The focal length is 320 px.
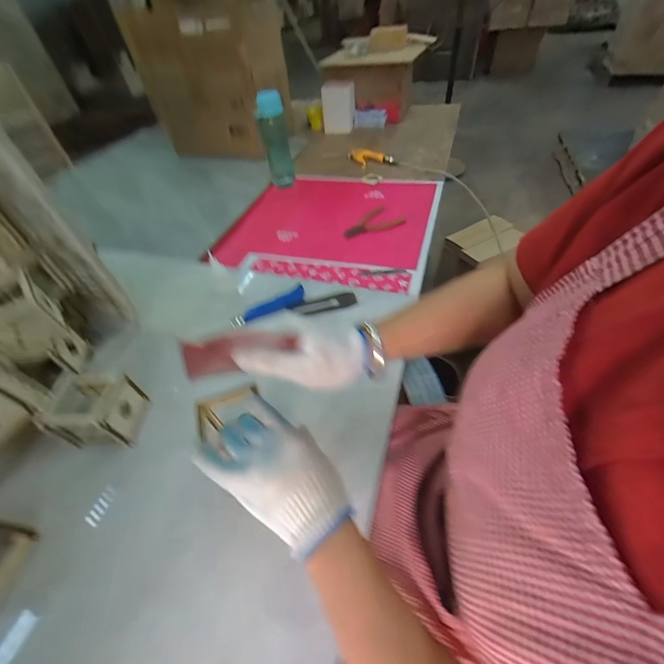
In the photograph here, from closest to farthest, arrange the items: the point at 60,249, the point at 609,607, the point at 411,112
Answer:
the point at 609,607
the point at 60,249
the point at 411,112

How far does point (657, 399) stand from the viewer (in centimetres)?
13.5

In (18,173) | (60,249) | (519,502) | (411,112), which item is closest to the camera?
(519,502)

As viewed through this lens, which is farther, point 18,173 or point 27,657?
point 18,173

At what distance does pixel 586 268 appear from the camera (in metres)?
0.214

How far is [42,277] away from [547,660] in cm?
74.1

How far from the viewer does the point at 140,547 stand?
37.2 centimetres

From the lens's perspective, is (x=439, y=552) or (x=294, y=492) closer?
(x=294, y=492)

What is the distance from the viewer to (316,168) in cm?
112.3

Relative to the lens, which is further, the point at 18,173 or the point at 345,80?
the point at 345,80

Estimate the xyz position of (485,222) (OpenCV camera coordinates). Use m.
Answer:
(0.637, -0.454, 1.323)

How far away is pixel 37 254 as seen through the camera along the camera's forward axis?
1.647 feet

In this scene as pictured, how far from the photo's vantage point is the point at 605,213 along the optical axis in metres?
0.213

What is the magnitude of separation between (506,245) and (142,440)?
1.328 metres

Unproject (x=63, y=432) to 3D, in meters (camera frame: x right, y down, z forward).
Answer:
(-0.370, 0.138, 0.438)

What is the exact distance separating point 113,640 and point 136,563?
0.063 meters

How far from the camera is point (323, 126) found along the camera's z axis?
4.126 feet

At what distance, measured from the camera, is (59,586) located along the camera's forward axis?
344 millimetres

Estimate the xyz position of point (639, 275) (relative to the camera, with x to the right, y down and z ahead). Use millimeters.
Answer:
(169, -31, 176)

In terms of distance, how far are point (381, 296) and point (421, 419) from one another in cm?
24.3

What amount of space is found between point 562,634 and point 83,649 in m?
0.430

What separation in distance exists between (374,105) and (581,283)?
1.361m

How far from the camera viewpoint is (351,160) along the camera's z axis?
1.059m
